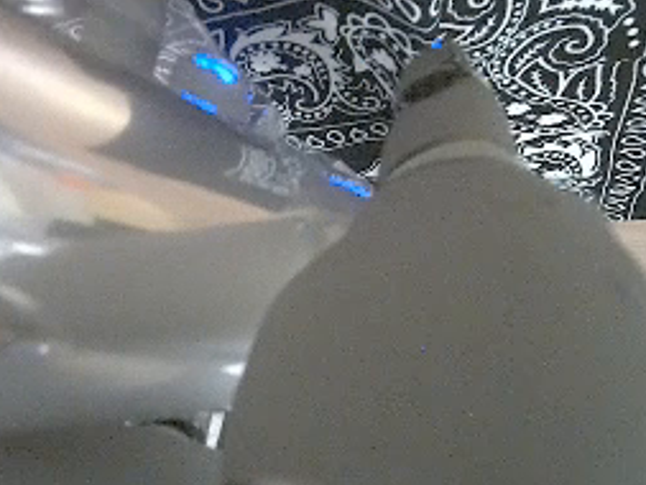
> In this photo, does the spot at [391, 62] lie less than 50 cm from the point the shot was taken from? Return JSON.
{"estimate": true}
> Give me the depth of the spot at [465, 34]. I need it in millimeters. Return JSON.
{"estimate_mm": 213}
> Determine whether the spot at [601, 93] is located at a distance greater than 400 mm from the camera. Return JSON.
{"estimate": false}
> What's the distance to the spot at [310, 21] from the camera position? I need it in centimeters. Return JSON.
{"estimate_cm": 20.0}
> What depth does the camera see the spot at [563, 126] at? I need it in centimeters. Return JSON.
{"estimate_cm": 27.4}
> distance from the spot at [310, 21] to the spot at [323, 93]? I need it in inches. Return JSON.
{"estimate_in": 1.6}
